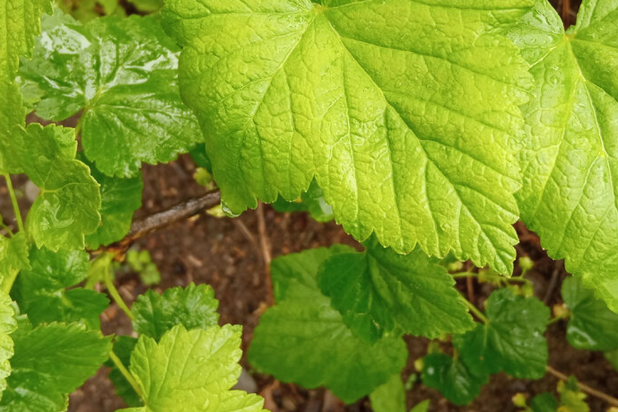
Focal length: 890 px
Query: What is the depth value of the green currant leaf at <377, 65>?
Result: 0.201 meters
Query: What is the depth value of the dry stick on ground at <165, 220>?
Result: 0.292 meters
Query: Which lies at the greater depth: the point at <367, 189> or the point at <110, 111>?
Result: the point at <110, 111>
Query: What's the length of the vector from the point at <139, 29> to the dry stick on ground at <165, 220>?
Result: 0.063 meters
